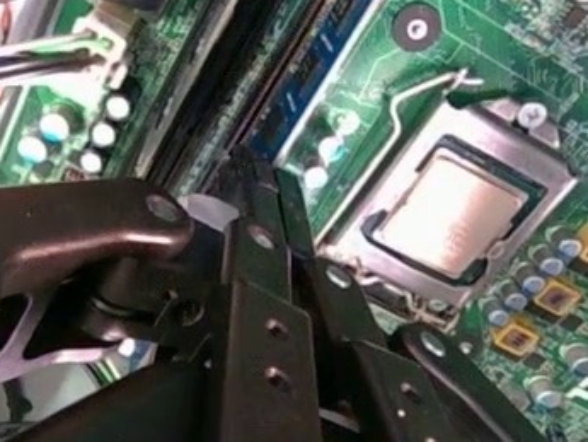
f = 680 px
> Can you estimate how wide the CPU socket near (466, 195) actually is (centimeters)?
5.7
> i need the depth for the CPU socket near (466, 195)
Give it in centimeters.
18.4
